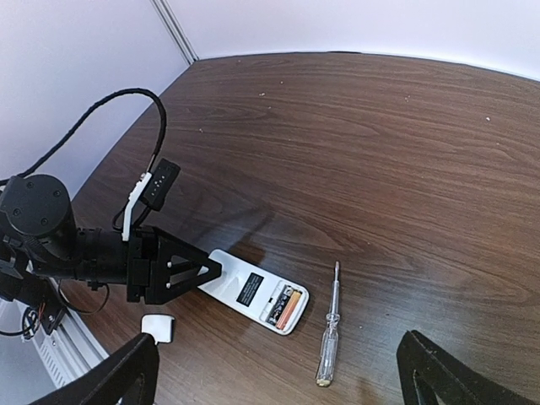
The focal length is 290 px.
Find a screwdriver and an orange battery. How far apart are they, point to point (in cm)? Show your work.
Screwdriver: at (329, 348), depth ≈ 24.5 cm
Orange battery: at (297, 294), depth ≈ 28.3 cm
Offset across the image ≈ 5.3 cm
Depth offset = 28.3 - 24.5 = 3.8 cm
Straight-line distance = √(offset across the image² + depth offset²) = √(5.3² + 3.8²) = 6.5 cm
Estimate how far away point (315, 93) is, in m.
0.493
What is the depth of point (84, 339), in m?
0.340
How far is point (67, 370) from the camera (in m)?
0.312
